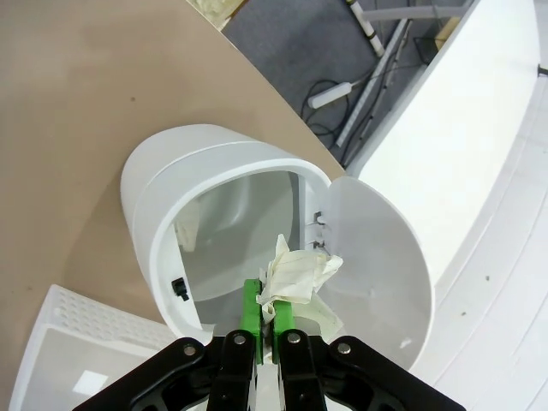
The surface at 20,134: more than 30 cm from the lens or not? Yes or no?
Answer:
No.
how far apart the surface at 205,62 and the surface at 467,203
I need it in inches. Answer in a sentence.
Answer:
From the surface at 205,62 to the surface at 467,203 it is 30.2 in.
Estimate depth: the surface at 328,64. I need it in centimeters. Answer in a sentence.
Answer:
The surface at 328,64 sits 138.2 cm from the camera.
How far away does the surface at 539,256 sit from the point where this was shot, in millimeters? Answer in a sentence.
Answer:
Seen from the camera, the surface at 539,256 lies at a depth of 946 mm.
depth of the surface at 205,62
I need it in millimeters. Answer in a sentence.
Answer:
Seen from the camera, the surface at 205,62 lies at a depth of 252 mm.
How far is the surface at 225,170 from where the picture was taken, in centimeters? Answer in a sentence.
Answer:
The surface at 225,170 appears at a camera distance of 15.7 cm.
